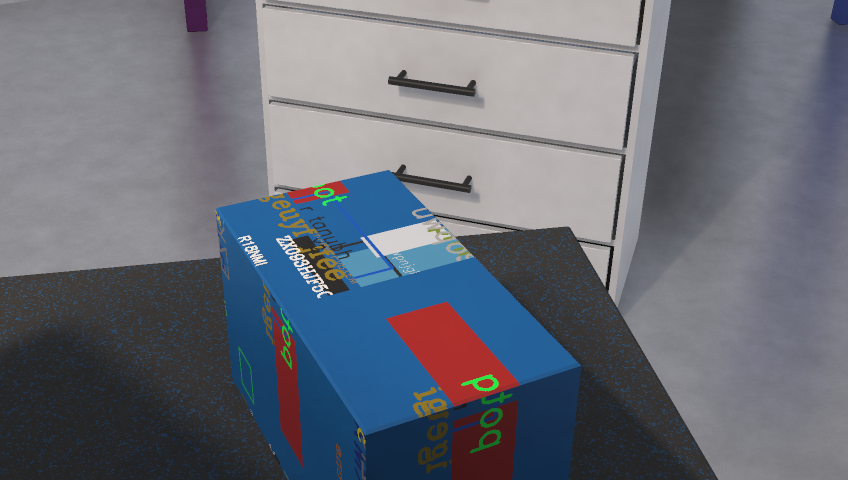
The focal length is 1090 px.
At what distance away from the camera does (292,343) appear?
329 mm

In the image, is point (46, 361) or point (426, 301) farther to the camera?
point (46, 361)

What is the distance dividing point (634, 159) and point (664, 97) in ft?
2.834

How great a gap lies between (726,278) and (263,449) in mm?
1401

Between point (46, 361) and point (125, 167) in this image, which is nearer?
point (46, 361)

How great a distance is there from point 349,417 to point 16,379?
187 millimetres

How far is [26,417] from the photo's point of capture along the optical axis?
402 millimetres

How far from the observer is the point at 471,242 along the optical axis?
1.673 feet

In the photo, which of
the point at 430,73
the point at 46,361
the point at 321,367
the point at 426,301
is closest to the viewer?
the point at 321,367

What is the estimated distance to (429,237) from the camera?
0.366m

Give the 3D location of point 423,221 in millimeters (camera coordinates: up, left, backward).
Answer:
(6, 0, -375)

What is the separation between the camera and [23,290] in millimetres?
471

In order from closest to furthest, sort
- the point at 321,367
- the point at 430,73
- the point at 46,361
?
the point at 321,367 < the point at 46,361 < the point at 430,73

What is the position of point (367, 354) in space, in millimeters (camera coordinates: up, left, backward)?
(-33, 16, -312)

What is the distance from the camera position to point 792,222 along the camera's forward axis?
183.6cm

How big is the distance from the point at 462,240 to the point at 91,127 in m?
1.733

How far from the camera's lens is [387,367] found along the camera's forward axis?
30.7 cm

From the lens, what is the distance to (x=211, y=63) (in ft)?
7.784

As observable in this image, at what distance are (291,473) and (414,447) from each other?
88 mm

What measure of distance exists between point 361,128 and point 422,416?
124.2cm

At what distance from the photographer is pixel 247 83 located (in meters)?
2.286

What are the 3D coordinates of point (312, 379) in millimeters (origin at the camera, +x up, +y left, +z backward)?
(-41, 32, -318)

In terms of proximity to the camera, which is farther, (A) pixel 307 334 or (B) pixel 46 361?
(B) pixel 46 361
